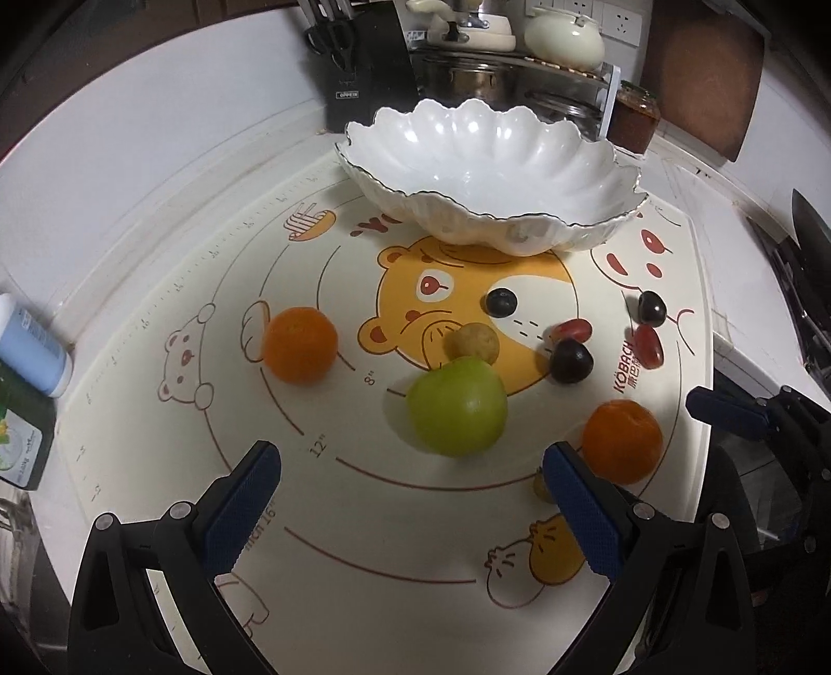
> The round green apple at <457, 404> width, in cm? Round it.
5 centimeters
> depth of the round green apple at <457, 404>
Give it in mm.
135 millimeters
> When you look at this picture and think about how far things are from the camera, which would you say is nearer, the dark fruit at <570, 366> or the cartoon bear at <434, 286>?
The dark fruit
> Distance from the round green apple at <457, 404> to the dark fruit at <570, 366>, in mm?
80 millimeters
